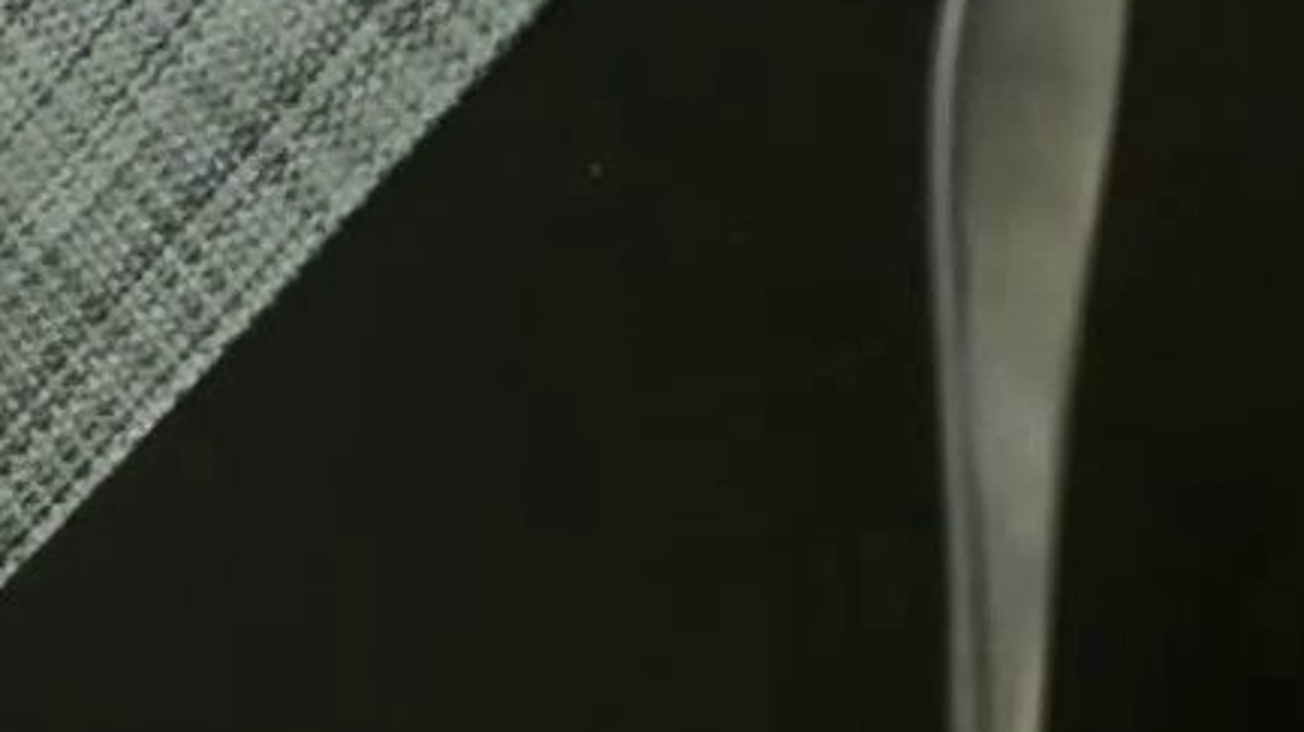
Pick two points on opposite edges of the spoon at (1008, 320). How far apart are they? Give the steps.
Actual span ≈ 1.2 cm
Opposite edges: (930, 312), (1083, 329)
Span in the image = √((1083 - 930)² + (329 - 312)²) = 154 px
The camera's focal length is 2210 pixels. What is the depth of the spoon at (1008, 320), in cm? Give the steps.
Distance from the camera = focal length × actual span / span in the image = 2210 × 1.2 / 154 = 17.2 cm
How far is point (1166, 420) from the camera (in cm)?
23.5
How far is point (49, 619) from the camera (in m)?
0.29
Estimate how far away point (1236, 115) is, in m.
0.23
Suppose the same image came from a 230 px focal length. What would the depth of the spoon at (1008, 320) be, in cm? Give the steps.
Distance from the camera = focal length × actual span / span in the image = 230 × 1.2 / 154 = 1.8 cm
